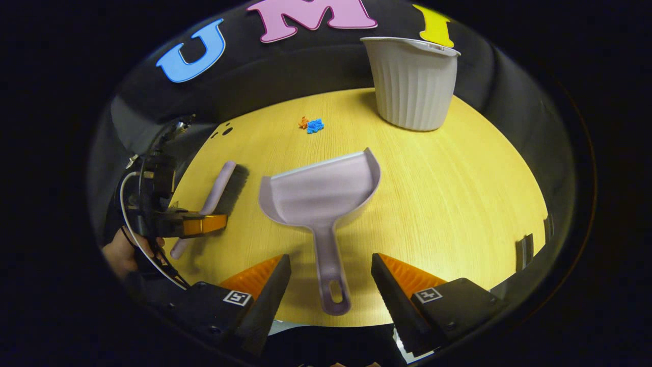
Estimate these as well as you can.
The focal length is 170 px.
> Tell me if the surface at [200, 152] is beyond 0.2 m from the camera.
yes
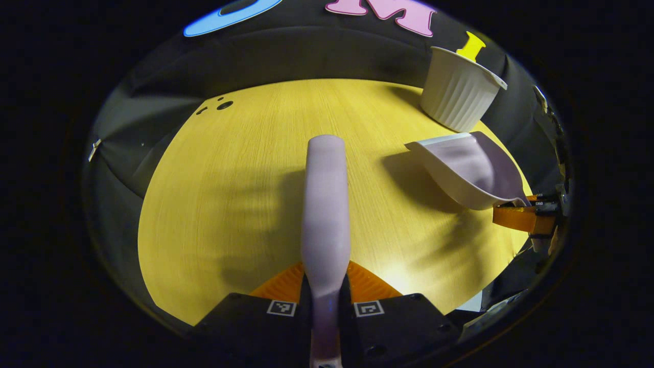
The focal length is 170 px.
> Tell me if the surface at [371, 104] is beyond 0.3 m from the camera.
yes
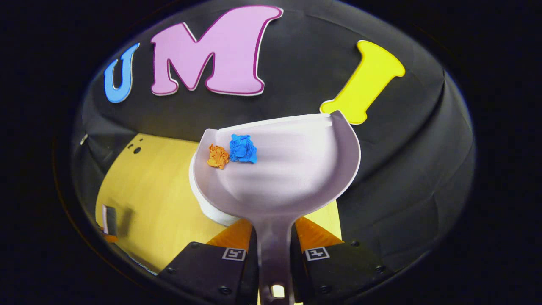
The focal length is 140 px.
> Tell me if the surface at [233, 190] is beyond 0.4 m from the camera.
no
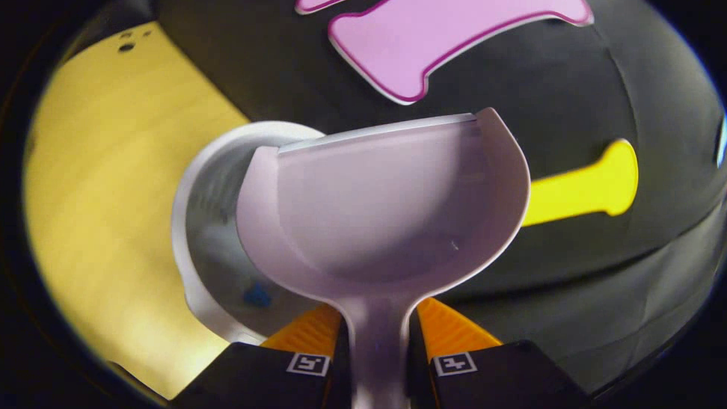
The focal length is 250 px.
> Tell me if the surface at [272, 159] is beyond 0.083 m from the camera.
yes
